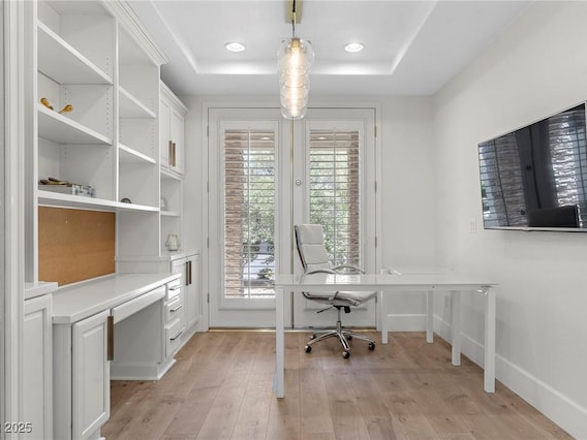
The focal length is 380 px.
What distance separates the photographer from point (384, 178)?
4.37 m

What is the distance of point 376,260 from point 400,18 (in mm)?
2465

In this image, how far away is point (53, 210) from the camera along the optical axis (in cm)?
252

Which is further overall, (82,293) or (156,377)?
(156,377)

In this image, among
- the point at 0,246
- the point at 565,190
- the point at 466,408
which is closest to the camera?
the point at 0,246

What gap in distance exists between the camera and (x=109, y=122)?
2570mm

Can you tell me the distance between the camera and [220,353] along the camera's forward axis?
3.59 m

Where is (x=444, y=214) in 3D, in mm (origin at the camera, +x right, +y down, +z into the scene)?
(1610, -60, 4031)

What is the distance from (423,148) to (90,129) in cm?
339

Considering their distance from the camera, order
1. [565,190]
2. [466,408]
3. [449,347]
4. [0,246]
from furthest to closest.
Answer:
[449,347], [466,408], [565,190], [0,246]

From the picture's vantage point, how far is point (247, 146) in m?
4.40

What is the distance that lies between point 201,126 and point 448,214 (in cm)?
288

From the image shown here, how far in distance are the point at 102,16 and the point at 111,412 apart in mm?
2584

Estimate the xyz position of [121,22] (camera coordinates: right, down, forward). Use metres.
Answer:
(-1.16, -1.33, 2.62)

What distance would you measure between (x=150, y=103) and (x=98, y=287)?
5.26 ft

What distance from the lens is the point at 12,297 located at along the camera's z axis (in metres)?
1.53

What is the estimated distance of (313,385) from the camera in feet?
9.32

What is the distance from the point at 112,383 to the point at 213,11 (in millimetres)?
2905

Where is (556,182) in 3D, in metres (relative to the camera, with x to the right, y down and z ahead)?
(1.49, -0.21, 2.13)

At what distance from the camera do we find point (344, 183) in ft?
14.3

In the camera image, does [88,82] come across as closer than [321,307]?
Yes

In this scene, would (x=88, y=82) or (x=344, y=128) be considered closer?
(x=88, y=82)

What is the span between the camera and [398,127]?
14.4 feet
